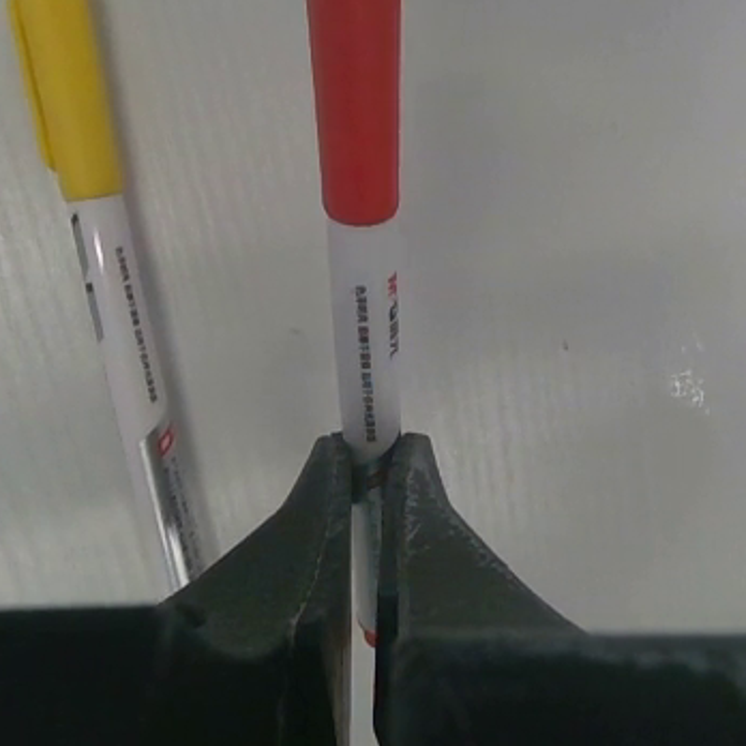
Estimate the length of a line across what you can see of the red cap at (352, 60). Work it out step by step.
Actual span ≈ 1.1 cm
Edge pixels: (311, 60), (397, 60)
Span in pixels = 397 - 311 = 86 px
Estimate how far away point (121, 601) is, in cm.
17.8
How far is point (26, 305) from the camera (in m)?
0.161
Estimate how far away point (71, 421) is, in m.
0.167
